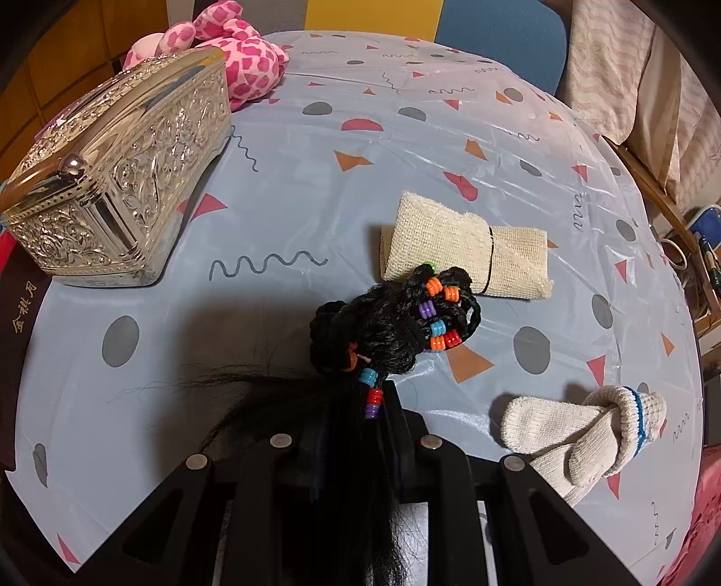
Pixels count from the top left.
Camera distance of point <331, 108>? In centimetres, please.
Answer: 23.0 cm
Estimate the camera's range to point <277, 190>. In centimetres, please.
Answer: 17.3 cm
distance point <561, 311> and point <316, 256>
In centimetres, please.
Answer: 17.0 cm
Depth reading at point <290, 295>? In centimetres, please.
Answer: 14.1 cm
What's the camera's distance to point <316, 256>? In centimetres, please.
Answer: 15.3 cm
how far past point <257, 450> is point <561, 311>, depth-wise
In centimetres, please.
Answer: 8.3 cm
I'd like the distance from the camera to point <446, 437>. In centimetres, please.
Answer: 11.6 cm
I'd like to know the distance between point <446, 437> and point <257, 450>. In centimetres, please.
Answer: 8.7 cm
